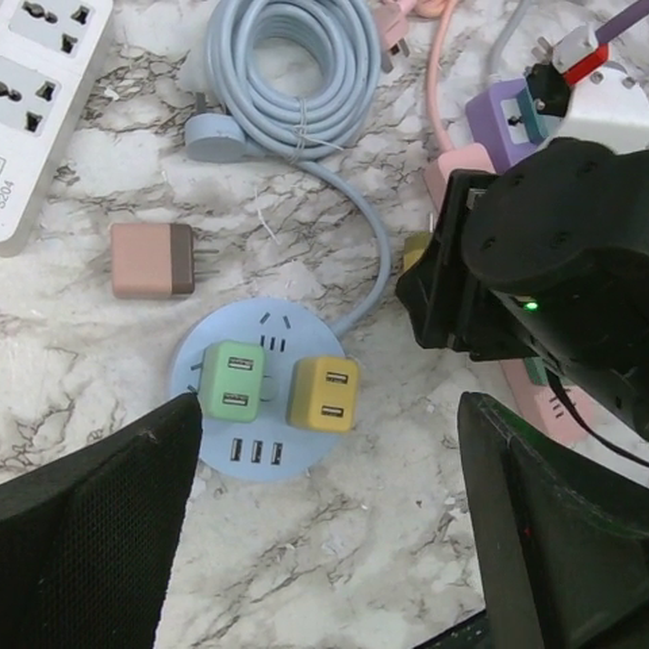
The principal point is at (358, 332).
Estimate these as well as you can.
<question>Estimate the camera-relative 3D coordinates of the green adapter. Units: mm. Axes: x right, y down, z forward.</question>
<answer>(-63, 13, 292)</answer>
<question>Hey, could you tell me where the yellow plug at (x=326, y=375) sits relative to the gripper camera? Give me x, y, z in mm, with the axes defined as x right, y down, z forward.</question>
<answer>(-17, 23, 312)</answer>
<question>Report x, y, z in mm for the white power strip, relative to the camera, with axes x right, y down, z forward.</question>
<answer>(-179, -117, 304)</answer>
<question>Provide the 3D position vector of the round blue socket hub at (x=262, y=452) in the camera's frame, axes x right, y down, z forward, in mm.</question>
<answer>(-55, 70, 339)</answer>
